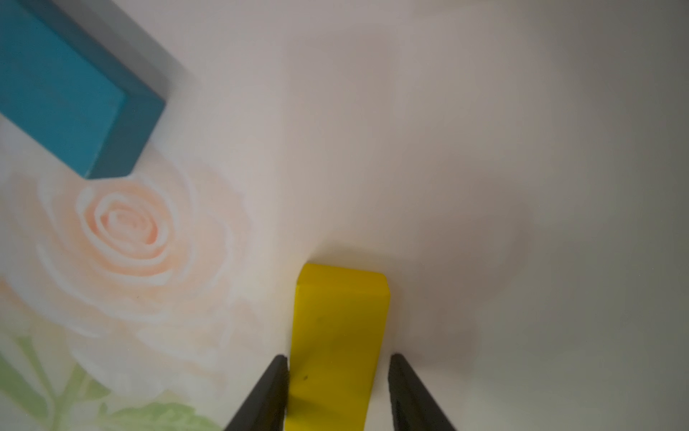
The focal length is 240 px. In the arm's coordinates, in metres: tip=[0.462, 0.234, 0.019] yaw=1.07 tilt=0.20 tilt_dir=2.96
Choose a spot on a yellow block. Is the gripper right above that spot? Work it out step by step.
Yellow block: at (343, 298)
Going straight down, the gripper lands at: (340, 358)
Error right in the picture ~ 0.001 m
Error up in the picture ~ 0.031 m
Picture right, in the arm's axes = (cos(yaw), sin(yaw)) = (cos(1.07), sin(1.07)) = (0.480, 0.877)
Picture up, in the arm's axes = (-sin(yaw), cos(yaw)) = (-0.877, 0.480)
Move = error right * picture right + error up * picture up = 0.001 * (0.480, 0.877) + 0.031 * (-0.877, 0.480) = (-0.027, 0.016) m
Goal = tip + move = (0.462, 0.234) + (-0.027, 0.016) = (0.435, 0.250) m
Distance to move = sqrt((-0.027)**2 + 0.016**2) = 0.031 m
Lined up (within 0.02 m)? 0.031 >= 0.02, so no
